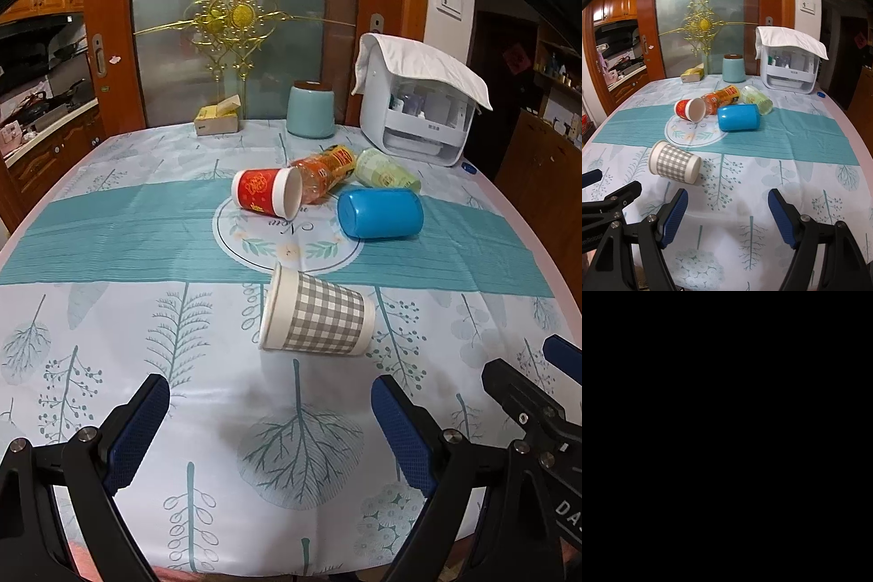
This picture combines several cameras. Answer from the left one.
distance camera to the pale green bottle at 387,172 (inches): 14.1
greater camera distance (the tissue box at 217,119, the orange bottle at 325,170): tissue box
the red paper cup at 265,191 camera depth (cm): 31.1
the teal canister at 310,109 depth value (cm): 48.6
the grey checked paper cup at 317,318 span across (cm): 5.7
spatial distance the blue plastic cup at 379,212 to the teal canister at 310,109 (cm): 36.8
